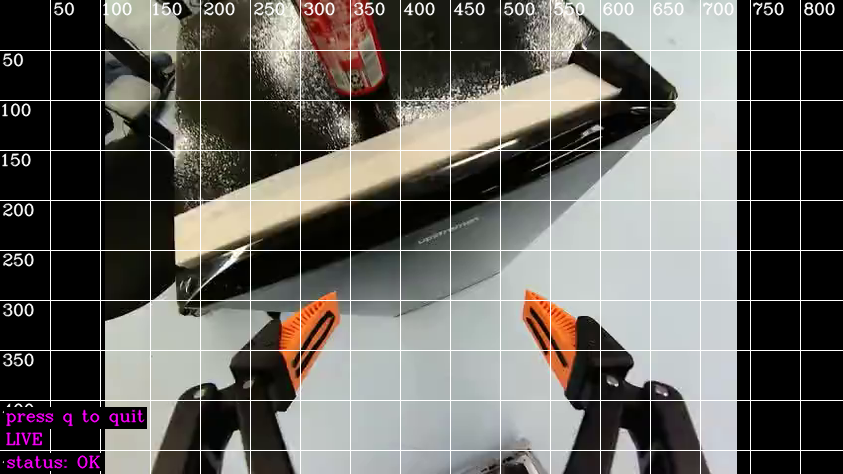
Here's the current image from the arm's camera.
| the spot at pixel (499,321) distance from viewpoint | 35.9 inches |
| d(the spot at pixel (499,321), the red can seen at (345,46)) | 36.1 inches |
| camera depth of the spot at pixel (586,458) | 3.0 inches |
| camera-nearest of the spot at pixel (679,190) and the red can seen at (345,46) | the red can seen at (345,46) |
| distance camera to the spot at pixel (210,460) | 3.5 inches |
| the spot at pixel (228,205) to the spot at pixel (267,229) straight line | 1.9 inches |
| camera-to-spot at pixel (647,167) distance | 42.2 inches |
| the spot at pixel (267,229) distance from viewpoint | 7.8 inches |
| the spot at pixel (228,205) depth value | 8.1 inches |
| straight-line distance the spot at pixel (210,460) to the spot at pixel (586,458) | 5.6 inches |
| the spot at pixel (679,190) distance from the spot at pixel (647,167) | 6.5 inches |
